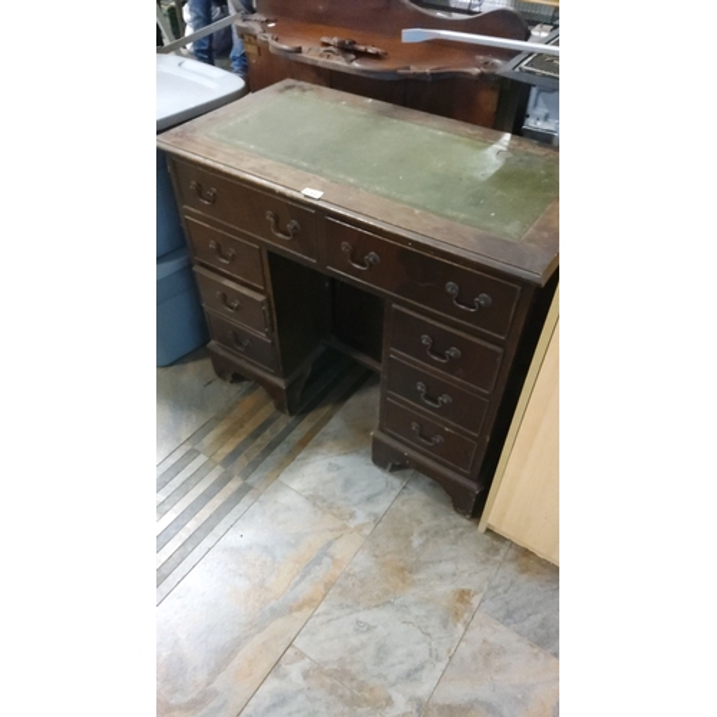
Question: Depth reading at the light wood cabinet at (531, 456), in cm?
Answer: 163

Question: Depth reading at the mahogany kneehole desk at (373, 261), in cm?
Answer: 153

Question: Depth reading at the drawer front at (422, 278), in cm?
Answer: 149

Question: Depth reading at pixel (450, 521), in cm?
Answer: 190

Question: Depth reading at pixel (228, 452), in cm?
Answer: 205

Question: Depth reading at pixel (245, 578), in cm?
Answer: 178

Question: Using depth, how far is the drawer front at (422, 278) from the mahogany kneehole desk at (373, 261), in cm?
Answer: 11

